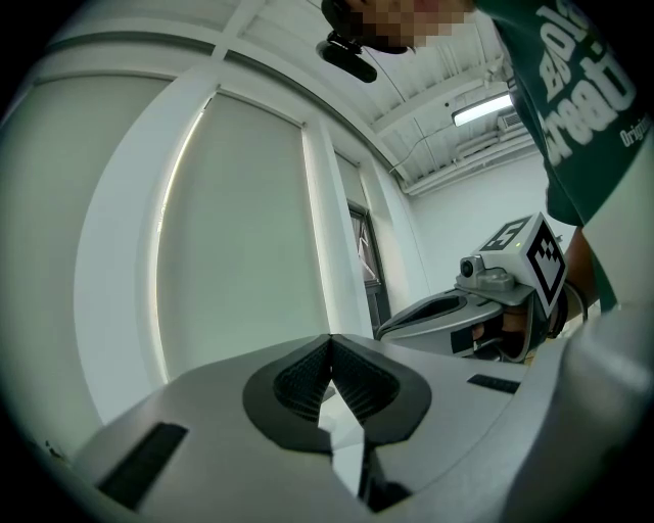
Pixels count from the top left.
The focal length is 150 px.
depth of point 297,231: 0.81 m
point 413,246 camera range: 1.70 m
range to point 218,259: 0.52 m
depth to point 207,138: 0.53 m
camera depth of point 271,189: 0.75 m
